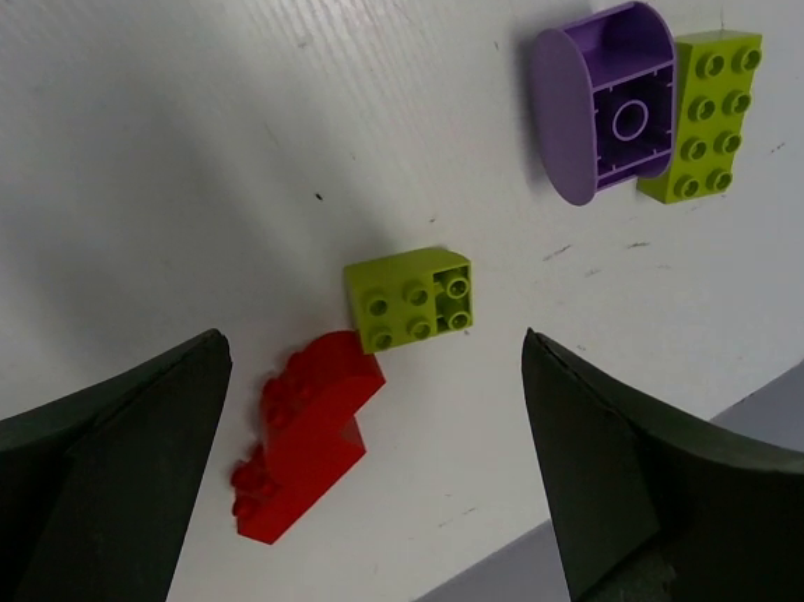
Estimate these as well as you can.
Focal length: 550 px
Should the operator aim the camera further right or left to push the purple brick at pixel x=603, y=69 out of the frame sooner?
left

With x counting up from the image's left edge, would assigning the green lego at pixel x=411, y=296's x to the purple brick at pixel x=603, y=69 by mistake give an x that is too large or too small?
too small

